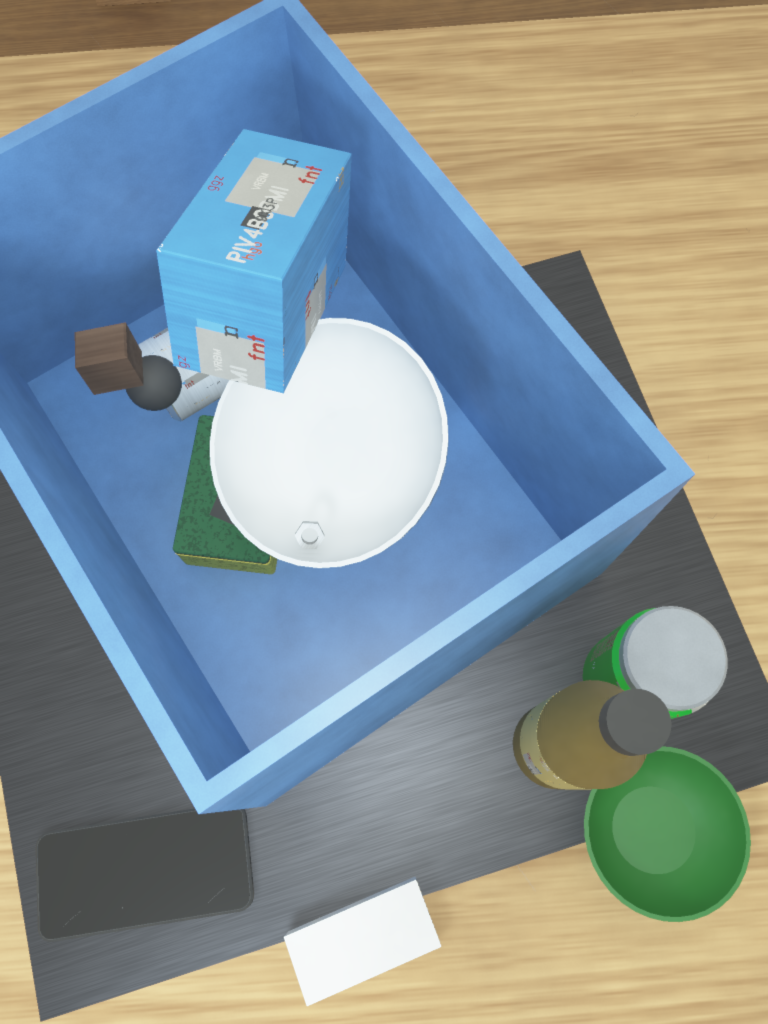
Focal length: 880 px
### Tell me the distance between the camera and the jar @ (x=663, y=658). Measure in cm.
53 centimeters

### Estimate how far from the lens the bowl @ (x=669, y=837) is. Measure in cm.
61 centimeters

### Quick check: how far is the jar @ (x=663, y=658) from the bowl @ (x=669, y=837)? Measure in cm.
16 centimeters

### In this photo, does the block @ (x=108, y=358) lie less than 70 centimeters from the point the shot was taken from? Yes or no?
yes

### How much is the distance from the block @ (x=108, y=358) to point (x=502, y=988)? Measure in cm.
49 centimeters

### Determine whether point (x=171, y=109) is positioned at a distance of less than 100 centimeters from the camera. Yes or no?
yes

